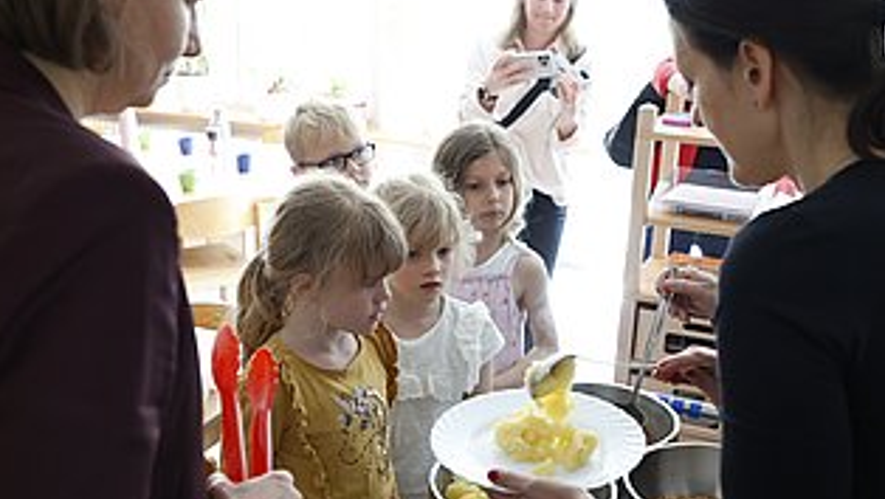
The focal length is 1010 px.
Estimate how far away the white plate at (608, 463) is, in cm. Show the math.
Endpoints: (430, 433), (646, 444)
Physical span ~ 28.0 cm
Apparent span = sqrt((646 - 430)**2 + (444 - 433)**2) = 216 px
Depth = focal length * physical span / apparent span = 1010 * 28.0 / 216 = 130.9 cm
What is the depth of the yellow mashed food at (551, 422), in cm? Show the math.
Endpoints: (558, 354), (557, 477)
Physical span ~ 15.5 cm
Apparent span = sqrt((558 - 557)**2 + (477 - 354)**2) = 123 px
Depth = focal length * physical span / apparent span = 1010 * 15.5 / 123 = 127.3 cm
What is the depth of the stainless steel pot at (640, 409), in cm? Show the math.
Endpoints: (583, 382), (664, 444)
Physical span ~ 15.3 cm
Apparent span = sqrt((664 - 583)**2 + (444 - 382)**2) = 102 px
Depth = focal length * physical span / apparent span = 1010 * 15.3 / 102 = 151.5 cm
